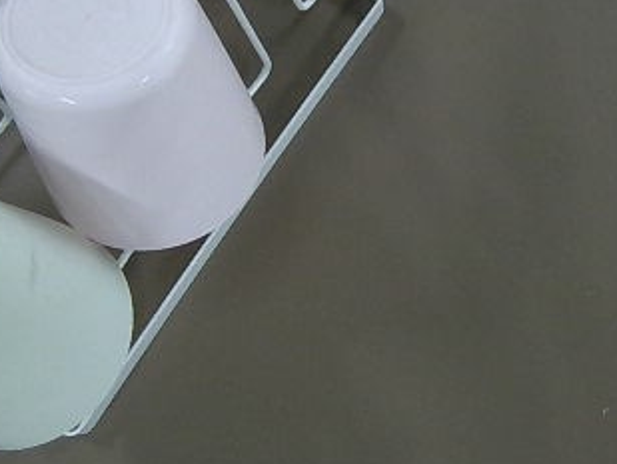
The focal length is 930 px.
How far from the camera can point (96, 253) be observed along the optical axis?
30.5 cm

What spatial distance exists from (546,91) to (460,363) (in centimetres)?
12.5

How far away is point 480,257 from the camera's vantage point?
39.1 centimetres

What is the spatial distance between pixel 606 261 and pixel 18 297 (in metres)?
0.24

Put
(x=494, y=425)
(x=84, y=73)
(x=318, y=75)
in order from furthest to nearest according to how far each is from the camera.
(x=318, y=75) → (x=494, y=425) → (x=84, y=73)

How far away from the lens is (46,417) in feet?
0.94

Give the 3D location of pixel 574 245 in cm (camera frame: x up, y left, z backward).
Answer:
(-0.6, -11.3, -38.8)

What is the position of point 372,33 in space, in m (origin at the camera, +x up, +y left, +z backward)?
(0.090, -0.029, -0.414)

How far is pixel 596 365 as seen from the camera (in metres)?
0.38

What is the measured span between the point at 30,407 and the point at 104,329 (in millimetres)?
30

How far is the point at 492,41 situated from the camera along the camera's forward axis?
408mm

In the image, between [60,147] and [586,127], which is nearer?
[60,147]

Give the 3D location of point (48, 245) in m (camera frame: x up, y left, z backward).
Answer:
(-0.003, 0.073, -0.276)

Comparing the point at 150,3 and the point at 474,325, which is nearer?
the point at 150,3

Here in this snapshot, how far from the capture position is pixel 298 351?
39.2cm

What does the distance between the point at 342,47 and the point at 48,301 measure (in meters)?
0.20

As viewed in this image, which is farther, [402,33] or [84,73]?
[402,33]

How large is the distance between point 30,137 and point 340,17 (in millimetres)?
185

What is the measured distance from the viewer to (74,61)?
0.823 feet

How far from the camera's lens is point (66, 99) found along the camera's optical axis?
0.819ft

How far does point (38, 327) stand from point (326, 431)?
15.5 centimetres

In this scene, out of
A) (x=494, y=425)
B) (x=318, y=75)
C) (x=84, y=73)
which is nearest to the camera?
(x=84, y=73)

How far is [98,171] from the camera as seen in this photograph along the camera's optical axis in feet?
0.90
